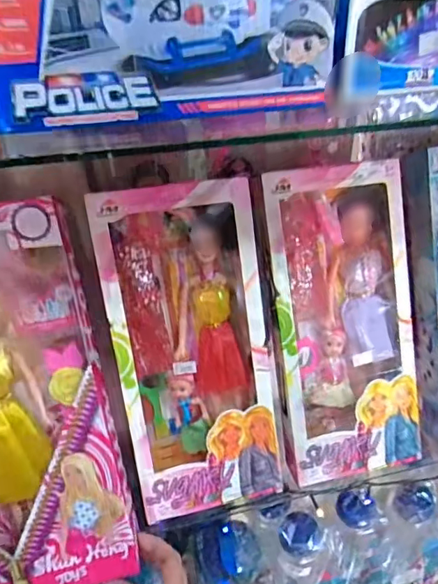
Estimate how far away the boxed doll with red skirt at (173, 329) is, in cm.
48.9
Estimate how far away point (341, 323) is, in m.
0.494
